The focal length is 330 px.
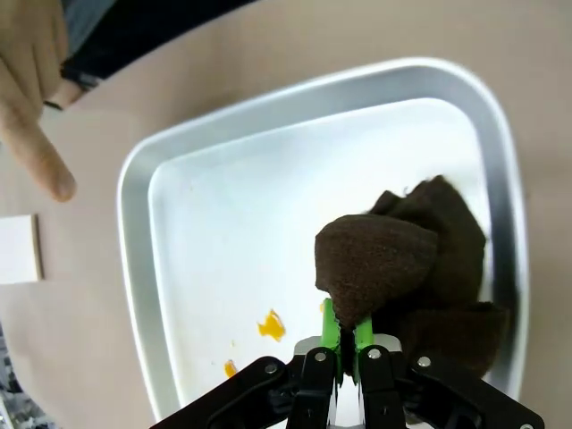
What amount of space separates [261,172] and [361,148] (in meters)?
0.071

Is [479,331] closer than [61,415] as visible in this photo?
Yes

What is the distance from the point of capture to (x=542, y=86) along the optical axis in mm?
137

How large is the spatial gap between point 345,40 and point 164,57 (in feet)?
0.577

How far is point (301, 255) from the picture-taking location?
0.213 meters

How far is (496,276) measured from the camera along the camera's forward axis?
0.156m

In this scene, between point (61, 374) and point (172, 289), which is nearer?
point (172, 289)

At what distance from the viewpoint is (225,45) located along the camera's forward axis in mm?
237

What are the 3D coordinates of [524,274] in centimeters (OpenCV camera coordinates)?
(12.5, 2.6, 13.4)

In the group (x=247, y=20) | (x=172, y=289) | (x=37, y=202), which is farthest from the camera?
(x=37, y=202)

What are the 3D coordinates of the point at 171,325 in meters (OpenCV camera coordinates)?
(-0.099, 0.091, 0.272)

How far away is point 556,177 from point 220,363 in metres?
0.275

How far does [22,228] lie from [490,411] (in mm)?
552

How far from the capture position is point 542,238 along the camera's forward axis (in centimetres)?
14.4

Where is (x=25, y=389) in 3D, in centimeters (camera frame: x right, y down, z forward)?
(-67.0, 43.1, 57.7)

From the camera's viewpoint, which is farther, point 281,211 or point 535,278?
point 281,211

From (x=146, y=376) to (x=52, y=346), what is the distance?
305 mm

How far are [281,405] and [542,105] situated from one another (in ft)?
0.674

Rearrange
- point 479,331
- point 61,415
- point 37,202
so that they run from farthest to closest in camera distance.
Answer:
point 61,415 > point 37,202 > point 479,331

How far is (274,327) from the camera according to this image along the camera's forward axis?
0.737 feet

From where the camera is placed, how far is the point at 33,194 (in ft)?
1.370

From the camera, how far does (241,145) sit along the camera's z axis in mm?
231

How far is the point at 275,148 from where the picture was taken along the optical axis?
0.219m
